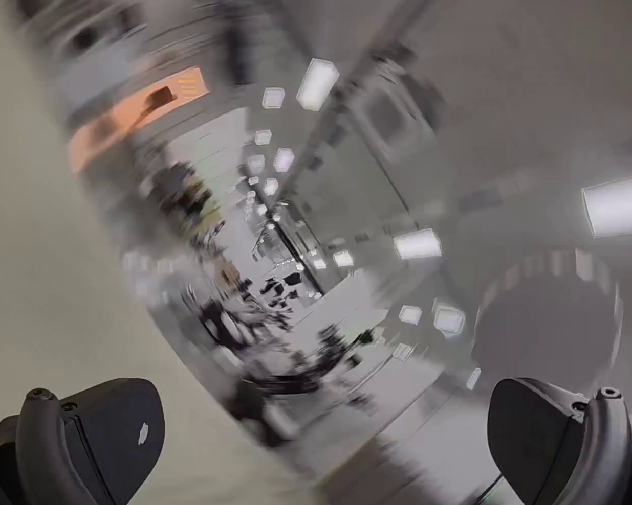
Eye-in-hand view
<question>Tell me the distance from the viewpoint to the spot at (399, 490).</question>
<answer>Looks like 731 mm.</answer>
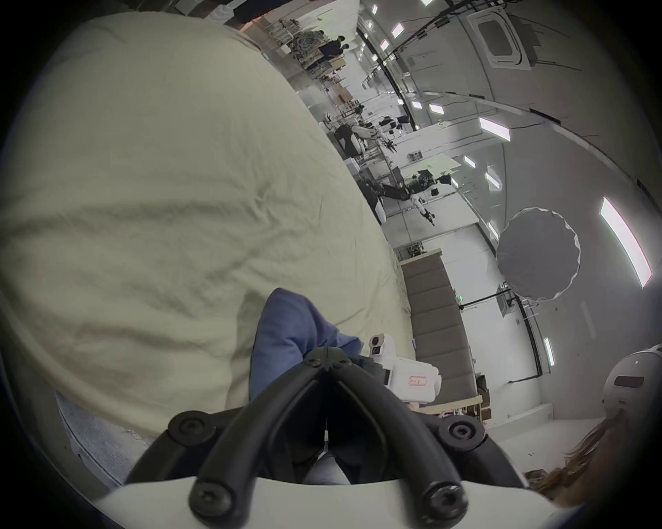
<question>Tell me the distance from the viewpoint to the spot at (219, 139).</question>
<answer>Looks like 227 mm.</answer>
